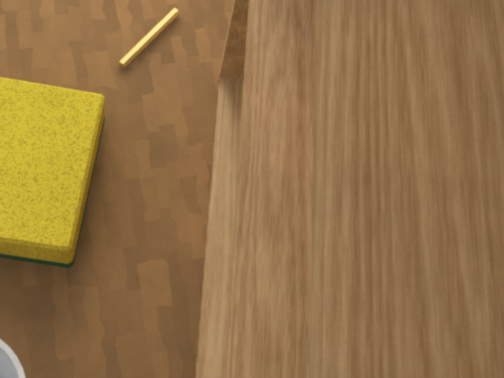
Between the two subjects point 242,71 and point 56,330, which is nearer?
point 56,330

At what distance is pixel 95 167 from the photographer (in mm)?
579

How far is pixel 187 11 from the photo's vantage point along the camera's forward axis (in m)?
0.649

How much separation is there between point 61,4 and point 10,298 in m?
0.230

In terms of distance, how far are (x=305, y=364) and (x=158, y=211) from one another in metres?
0.241

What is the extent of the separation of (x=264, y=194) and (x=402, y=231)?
0.196 metres

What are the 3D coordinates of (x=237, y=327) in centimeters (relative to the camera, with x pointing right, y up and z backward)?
(-0.6, -5.8, -35.7)

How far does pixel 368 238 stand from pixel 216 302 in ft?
1.184

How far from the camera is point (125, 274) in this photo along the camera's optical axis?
0.549 metres

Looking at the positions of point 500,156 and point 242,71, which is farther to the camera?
point 242,71

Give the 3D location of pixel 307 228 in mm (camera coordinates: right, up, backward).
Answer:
(25, -18, -382)

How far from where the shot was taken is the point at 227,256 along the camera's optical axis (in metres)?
0.558

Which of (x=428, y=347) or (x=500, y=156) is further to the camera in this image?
(x=500, y=156)

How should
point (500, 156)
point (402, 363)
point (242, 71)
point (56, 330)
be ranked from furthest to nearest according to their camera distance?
point (242, 71), point (56, 330), point (500, 156), point (402, 363)

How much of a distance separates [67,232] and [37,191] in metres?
0.034

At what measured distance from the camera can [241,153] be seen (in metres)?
0.394

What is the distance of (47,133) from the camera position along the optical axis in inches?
21.67

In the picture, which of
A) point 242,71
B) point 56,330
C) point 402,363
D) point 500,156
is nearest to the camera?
point 402,363

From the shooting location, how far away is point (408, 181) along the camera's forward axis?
0.650ft

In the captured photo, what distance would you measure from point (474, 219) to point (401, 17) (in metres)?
0.058

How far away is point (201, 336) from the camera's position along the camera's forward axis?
531 mm

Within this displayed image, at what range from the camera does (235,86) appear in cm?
61.7

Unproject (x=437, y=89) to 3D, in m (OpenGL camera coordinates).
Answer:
(0.046, 0.025, -0.211)
